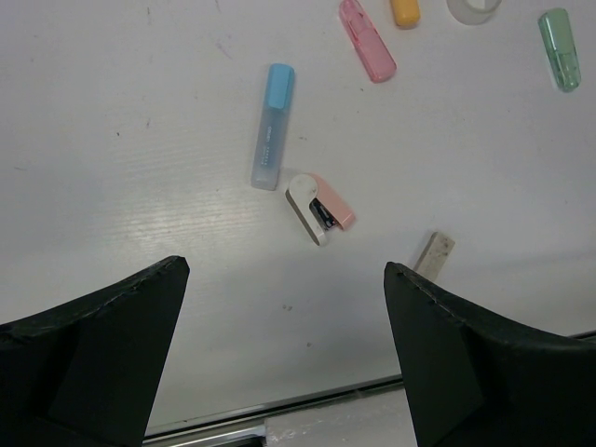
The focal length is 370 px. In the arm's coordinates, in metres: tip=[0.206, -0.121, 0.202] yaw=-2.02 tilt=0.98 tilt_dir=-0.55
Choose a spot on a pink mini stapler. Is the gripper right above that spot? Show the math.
Pink mini stapler: pixel (321, 209)
Where the gripper would land: (261, 262)
Gap right in the picture ~ 0.052 m
Gap up in the picture ~ 0.047 m
Picture right, in the arm's axes = (cos(yaw), sin(yaw)) = (cos(-2.02), sin(-2.02)) = (-0.434, -0.901)
Picture up, in the arm's axes = (-sin(yaw), cos(yaw)) = (0.901, -0.434)
Move = gap right * picture right + gap up * picture up = 0.052 * (-0.434, -0.901) + 0.047 * (0.901, -0.434) = (0.020, -0.067) m
Goal = tip + move = (0.206, -0.121) + (0.020, -0.067) = (0.226, -0.188) m
Distance to move = sqrt(0.020**2 + (-0.067)**2) = 0.070 m
Lined up (within 0.02 m)? 0.070 >= 0.02, so no
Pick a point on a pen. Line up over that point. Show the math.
Pen: pixel (280, 81)
Where the gripper would land: (261, 262)
Gap right in the picture ~ 0.014 m
Gap up in the picture ~ 0.163 m
Picture right, in the arm's axes = (cos(yaw), sin(yaw)) = (cos(-2.02), sin(-2.02)) = (-0.434, -0.901)
Picture up, in the arm's axes = (-sin(yaw), cos(yaw)) = (0.901, -0.434)
Move = gap right * picture right + gap up * picture up = 0.014 * (-0.434, -0.901) + 0.163 * (0.901, -0.434) = (0.141, -0.083) m
Goal = tip + move = (0.206, -0.121) + (0.141, -0.083) = (0.347, -0.204) m
Distance to move = sqrt(0.141**2 + (-0.083)**2) = 0.164 m
Already lined up (within 0.02 m)? 0.164 >= 0.02, so no
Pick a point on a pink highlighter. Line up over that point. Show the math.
Pink highlighter: pixel (379, 64)
Where the gripper would land: (261, 262)
Gap right in the picture ~ 0.109 m
Gap up in the picture ~ 0.189 m
Picture right, in the arm's axes = (cos(yaw), sin(yaw)) = (cos(-2.02), sin(-2.02)) = (-0.434, -0.901)
Picture up, in the arm's axes = (-sin(yaw), cos(yaw)) = (0.901, -0.434)
Move = gap right * picture right + gap up * picture up = 0.109 * (-0.434, -0.901) + 0.189 * (0.901, -0.434) = (0.123, -0.180) m
Goal = tip + move = (0.206, -0.121) + (0.123, -0.180) = (0.329, -0.301) m
Distance to move = sqrt(0.123**2 + (-0.180)**2) = 0.218 m
Already lined up (within 0.02 m)? 0.218 >= 0.02, so no
